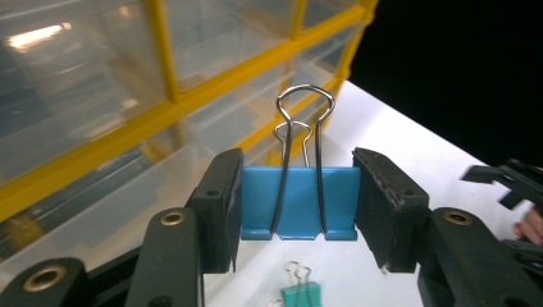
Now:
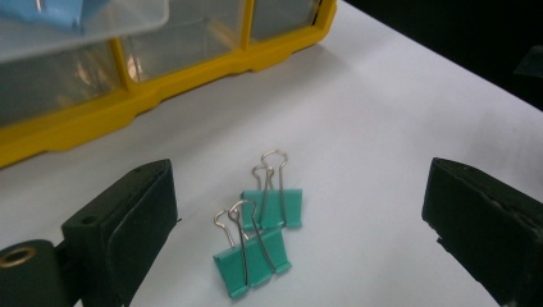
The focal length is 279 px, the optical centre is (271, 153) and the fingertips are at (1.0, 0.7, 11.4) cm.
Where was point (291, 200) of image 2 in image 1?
[314, 294]
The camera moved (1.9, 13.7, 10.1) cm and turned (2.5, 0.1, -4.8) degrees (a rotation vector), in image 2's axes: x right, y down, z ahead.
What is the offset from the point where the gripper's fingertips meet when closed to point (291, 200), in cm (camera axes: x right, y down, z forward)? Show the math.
In image 1: (314, 294)
Lens distortion: small
Corrected for the turn = (314, 294) rotated by (-2.5, -0.1, 4.8) degrees = (302, 313)
Disparity in y = 313 - 200 = 113 px
Pixels from centre = 313 - 153 = 160 px
Depth = (focal length * move down - pixels from centre * move ahead) / disparity = (279 * 13.7 - 160 * 10.1) / 113 = (3822.3 - 1616) / 113 = 2206.3 / 113 = 19.5 cm
Right of the camera = (x - centre x) * depth / focal length = (291 - 271) * 19.5 / 279 = 1.4 cm
Down from the camera = (y - centre y) * depth / focal length = (200 - 153) * 19.5 / 279 = 3.3 cm
Offset = (right, down, depth) - fingertips = (1.4, 3.3, 19.5) - (1.0, 0.7, 11.4) = (0.4, 2.6, 8.1) cm
If I closed now, would that point be between the fingertips? no
